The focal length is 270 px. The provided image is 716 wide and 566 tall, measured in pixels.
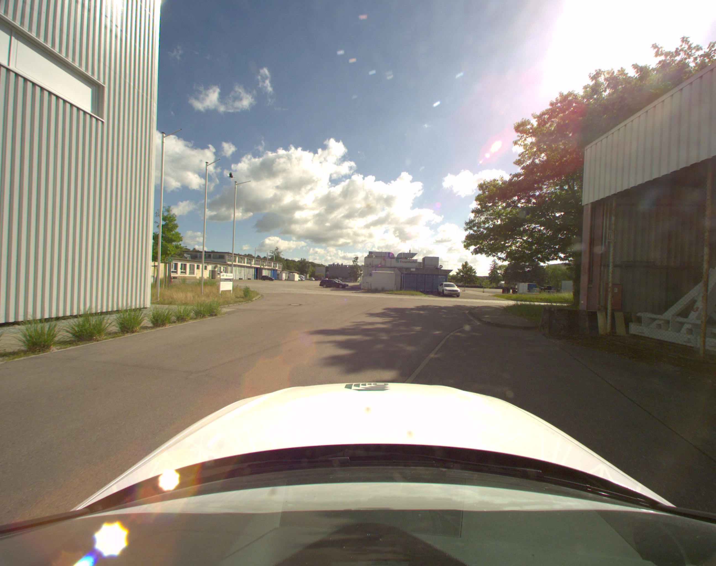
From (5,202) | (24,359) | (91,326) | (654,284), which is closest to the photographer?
(24,359)

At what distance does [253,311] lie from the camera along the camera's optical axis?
420 inches

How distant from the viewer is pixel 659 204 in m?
7.97

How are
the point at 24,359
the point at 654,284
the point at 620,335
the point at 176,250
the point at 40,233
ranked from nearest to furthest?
the point at 24,359, the point at 40,233, the point at 620,335, the point at 654,284, the point at 176,250

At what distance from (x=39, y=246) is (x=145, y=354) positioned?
4692mm

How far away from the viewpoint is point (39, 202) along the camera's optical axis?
6.36m

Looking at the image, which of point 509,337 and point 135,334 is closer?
point 135,334

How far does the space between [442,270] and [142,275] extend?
3292cm

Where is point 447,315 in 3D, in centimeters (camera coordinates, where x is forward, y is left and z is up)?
(1177, -373, -146)

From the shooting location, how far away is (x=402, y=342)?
21.8ft

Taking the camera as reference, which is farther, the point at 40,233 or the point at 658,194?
the point at 658,194

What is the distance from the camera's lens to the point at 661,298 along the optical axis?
316 inches

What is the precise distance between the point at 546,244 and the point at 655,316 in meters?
11.9

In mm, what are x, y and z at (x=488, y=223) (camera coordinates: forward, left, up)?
(20327, -9513, 4325)

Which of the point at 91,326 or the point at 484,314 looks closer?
the point at 91,326

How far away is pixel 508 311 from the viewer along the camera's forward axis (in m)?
12.3

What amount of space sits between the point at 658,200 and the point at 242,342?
40.4 feet

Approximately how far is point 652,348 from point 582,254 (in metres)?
3.23

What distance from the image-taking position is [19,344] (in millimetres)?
4502

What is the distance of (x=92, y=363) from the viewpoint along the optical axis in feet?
13.9

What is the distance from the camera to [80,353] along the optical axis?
4697 millimetres

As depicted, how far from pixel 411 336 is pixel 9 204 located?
974 cm

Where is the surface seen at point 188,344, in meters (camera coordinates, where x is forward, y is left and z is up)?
(5.59, 3.65, -1.29)
